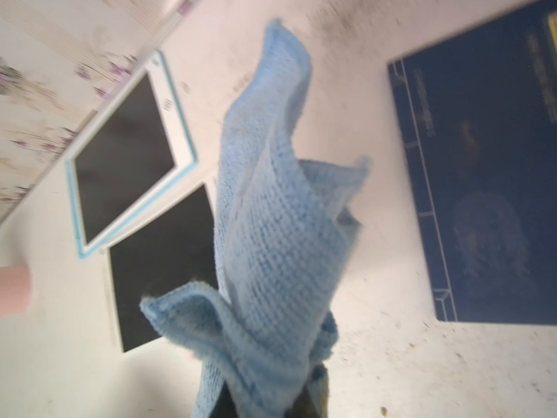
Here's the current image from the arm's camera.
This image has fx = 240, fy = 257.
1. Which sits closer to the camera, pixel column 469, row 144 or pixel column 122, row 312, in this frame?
pixel column 469, row 144
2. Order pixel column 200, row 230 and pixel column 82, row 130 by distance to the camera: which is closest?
pixel column 200, row 230
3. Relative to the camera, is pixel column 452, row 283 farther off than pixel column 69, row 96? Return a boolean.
false
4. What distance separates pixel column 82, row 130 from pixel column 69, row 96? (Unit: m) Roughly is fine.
about 0.06 m
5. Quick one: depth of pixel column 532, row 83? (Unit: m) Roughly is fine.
about 0.16 m
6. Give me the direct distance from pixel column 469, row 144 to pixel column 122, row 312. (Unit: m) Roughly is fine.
about 0.41 m
